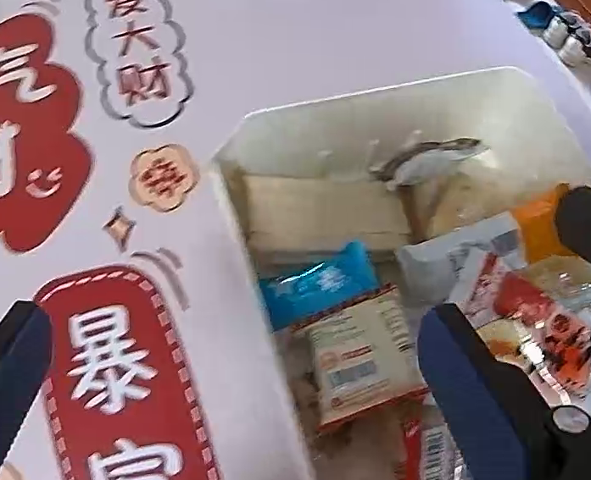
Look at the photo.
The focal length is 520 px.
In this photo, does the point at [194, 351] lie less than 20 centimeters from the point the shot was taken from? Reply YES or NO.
NO

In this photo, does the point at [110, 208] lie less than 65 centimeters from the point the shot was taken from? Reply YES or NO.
YES

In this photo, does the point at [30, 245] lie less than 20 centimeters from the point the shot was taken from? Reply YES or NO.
NO

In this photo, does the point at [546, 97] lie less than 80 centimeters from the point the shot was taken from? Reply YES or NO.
YES

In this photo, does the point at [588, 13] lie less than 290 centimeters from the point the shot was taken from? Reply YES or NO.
YES

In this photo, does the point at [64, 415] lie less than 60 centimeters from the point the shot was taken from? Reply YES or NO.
YES

